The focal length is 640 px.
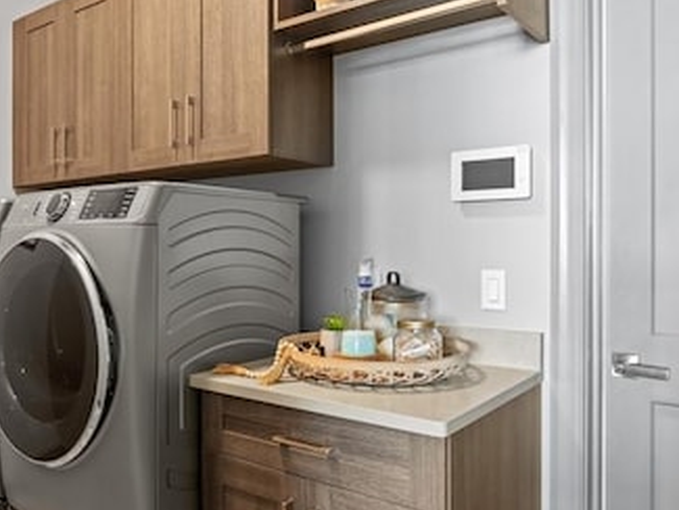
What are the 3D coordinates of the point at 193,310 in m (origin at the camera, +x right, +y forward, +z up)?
(-0.39, 1.67, -0.14)

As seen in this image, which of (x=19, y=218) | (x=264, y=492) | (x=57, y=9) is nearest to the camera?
(x=264, y=492)

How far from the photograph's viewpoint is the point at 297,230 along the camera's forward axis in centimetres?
208

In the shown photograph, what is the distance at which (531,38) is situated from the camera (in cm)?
176

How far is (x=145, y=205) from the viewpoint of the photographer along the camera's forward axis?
1.55m

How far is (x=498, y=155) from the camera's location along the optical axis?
1.81 metres

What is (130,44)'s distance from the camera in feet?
7.22

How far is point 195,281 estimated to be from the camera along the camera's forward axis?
167cm

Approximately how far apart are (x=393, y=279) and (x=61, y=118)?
1.53m

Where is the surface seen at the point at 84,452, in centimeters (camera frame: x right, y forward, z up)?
(-66, 162, -51)

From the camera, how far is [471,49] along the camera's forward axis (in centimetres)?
186

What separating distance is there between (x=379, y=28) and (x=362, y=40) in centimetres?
22

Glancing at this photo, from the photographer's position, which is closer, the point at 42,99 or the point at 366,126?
the point at 366,126

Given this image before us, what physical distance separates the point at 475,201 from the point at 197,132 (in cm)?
88

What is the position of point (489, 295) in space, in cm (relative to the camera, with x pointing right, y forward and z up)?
(41, 184, -11)

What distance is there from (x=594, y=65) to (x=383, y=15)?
0.58 meters

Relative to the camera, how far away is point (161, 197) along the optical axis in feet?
5.13

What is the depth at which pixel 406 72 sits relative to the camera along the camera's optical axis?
6.48 ft

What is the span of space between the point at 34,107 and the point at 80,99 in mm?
348

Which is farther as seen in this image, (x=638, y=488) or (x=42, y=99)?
(x=42, y=99)

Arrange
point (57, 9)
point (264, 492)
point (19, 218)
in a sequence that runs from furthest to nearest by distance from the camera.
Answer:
point (57, 9), point (19, 218), point (264, 492)

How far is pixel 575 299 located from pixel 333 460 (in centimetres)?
77
